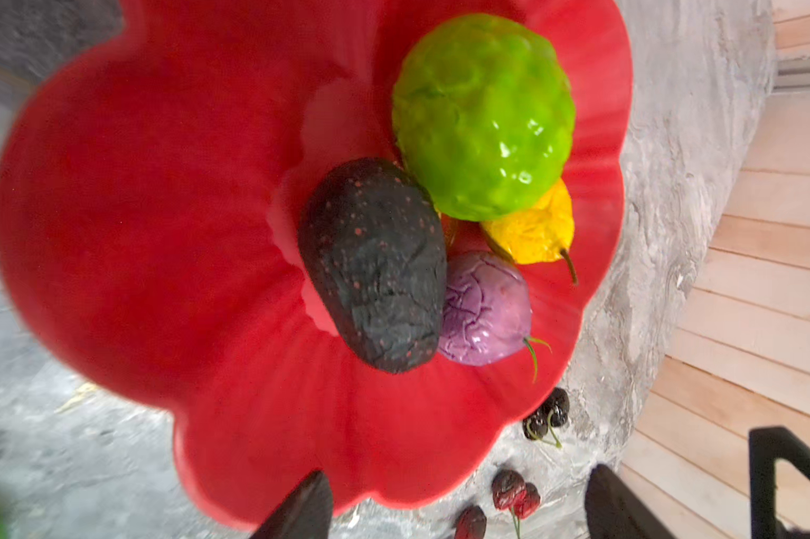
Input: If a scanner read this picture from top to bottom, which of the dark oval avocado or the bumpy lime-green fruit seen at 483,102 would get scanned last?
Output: The dark oval avocado.
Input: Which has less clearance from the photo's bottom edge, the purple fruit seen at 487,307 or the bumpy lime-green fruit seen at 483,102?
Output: The purple fruit.
